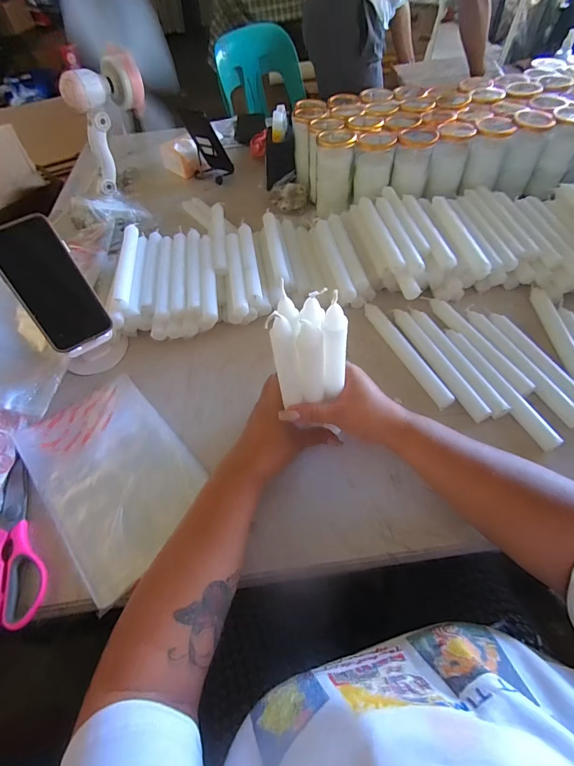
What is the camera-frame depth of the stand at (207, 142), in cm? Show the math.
Edges: (182, 109), (222, 183)
Actual size across the line of sight ≈ 18.3 cm
Size in pixels = √((222 - 182)² + (183 - 109)²) = 84 px
Focal length ≈ 370 px
Distance from the camera = focal length × actual size / size in pixels = 370 × 18.3 / 84 = 80.6 cm
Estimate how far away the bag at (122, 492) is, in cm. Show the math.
Edges: (18, 431), (112, 607)
Actual size across the line of sight ≈ 23.5 cm
Size in pixels = √((112 - 18)² + (607 - 431)²) = 200 px
Distance from the camera = focal length × actual size / size in pixels = 370 × 23.5 / 200 = 43.5 cm
